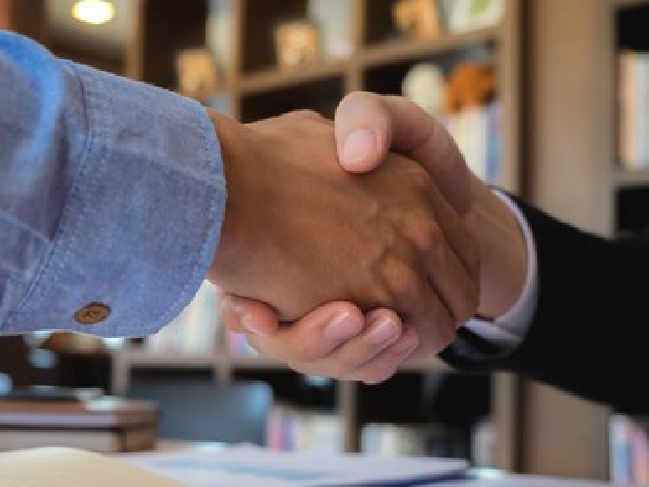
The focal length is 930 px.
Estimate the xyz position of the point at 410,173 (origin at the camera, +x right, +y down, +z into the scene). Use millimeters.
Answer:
(71, -57, 768)

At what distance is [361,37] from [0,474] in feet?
6.52

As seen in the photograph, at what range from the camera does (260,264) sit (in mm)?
635

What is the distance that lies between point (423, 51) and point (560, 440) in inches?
38.7

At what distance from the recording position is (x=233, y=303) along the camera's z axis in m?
0.69

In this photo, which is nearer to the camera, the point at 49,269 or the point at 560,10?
the point at 49,269

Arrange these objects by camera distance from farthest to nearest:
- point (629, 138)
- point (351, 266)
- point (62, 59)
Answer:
point (629, 138)
point (351, 266)
point (62, 59)

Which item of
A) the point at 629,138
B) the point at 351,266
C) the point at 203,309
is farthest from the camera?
the point at 203,309

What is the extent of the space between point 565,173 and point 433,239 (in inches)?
55.5

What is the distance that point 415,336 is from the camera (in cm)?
73

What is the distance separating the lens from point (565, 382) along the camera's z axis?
41.0 inches

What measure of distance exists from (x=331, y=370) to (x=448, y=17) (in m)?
1.94

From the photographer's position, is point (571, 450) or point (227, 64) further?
point (227, 64)

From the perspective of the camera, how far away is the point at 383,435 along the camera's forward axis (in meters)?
2.27

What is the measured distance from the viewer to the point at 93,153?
1.68ft

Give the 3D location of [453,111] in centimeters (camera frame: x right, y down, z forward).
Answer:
(32, -32, 229)

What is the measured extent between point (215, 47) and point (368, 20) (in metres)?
0.85

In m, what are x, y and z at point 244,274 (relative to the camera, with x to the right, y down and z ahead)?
(-0.05, 0.02, 0.64)

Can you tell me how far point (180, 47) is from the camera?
316cm

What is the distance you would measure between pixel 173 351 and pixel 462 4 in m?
1.28

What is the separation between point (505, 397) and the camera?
2.05m

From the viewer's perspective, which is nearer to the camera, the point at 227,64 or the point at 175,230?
the point at 175,230

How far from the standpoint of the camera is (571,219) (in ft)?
6.72
